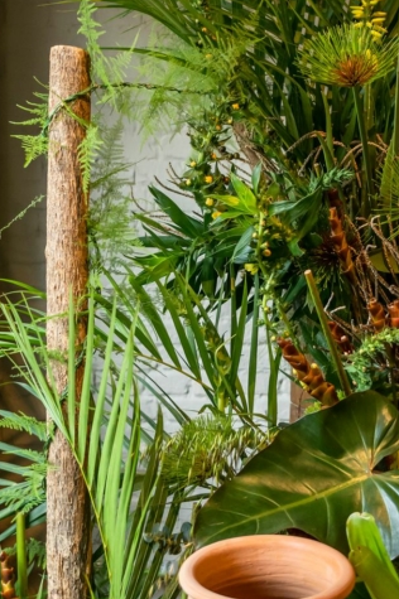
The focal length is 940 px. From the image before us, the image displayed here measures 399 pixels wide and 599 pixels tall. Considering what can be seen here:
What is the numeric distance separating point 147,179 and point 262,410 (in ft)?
2.50

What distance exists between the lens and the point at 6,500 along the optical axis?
4.19ft

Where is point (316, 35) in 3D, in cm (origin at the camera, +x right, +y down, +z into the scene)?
(15, -33, 120)

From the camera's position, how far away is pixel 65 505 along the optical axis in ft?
3.65

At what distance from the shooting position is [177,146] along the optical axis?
8.89ft

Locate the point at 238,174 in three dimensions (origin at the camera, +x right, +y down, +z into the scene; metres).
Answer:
(0.06, -0.19, 1.44)

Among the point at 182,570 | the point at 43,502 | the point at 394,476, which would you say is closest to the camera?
the point at 182,570

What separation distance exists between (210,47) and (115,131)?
23cm

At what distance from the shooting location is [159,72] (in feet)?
4.62

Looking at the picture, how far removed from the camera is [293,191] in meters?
1.30

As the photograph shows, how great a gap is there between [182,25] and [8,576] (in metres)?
0.76

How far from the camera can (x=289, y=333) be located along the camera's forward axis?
1.34 meters

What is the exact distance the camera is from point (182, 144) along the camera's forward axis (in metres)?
2.72

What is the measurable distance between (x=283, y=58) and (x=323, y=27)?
77 millimetres

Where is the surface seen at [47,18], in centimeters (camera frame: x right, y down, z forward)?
(-41, -77, 264)

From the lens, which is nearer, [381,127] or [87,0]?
[87,0]

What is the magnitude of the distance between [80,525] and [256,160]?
2.17 ft

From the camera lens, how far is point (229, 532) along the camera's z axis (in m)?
1.03

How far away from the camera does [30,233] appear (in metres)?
2.71

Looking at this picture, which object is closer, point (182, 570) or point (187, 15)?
point (182, 570)

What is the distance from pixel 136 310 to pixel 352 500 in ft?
1.18

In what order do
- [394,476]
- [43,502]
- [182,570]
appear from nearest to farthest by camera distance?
[182,570]
[394,476]
[43,502]
